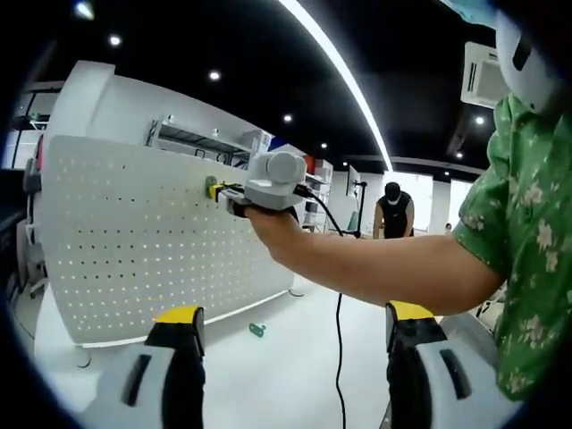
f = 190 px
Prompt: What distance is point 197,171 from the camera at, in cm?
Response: About 32.1 centimetres.

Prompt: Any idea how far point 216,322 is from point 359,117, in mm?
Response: My estimate is 3867 millimetres.

